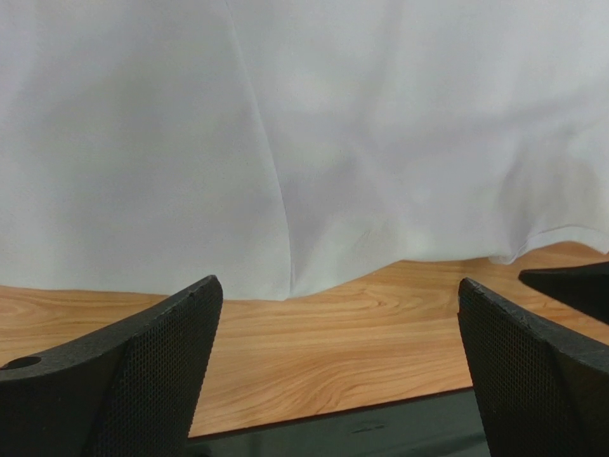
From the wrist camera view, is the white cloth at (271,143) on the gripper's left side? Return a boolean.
True
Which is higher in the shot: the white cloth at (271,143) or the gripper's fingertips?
The white cloth at (271,143)
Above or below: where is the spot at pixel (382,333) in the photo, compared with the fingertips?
Below
